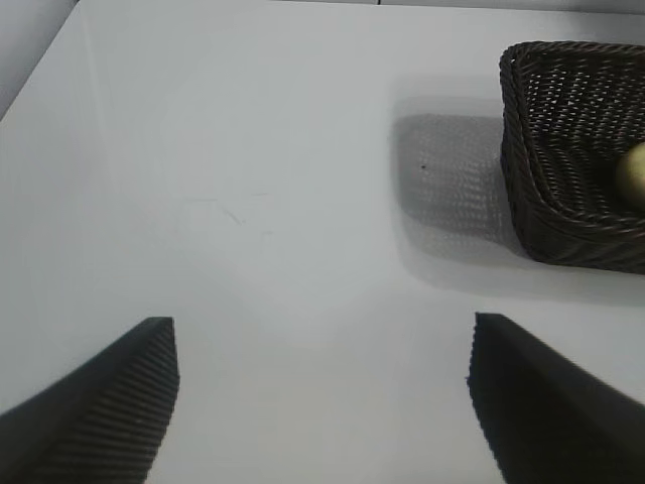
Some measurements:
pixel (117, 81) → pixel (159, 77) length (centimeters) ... 4.2
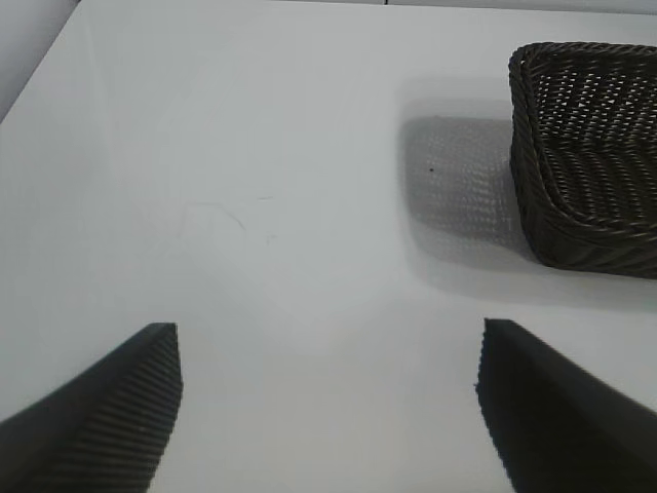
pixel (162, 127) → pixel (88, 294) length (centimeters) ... 18.4
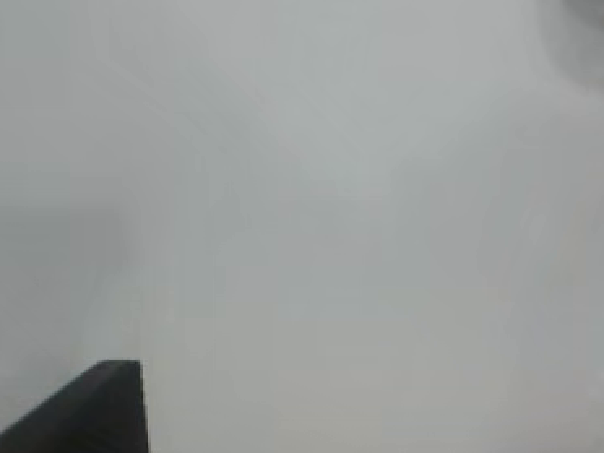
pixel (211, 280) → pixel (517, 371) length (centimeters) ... 11.9
